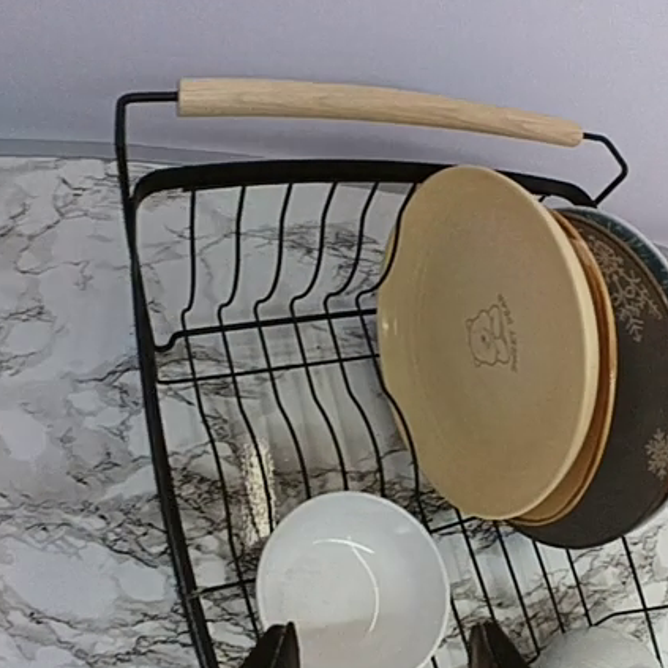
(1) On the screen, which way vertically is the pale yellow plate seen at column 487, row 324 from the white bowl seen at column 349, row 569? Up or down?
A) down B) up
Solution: B
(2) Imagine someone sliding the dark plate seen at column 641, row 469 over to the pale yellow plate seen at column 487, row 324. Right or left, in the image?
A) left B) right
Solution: A
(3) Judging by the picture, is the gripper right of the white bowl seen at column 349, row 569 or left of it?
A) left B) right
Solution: B
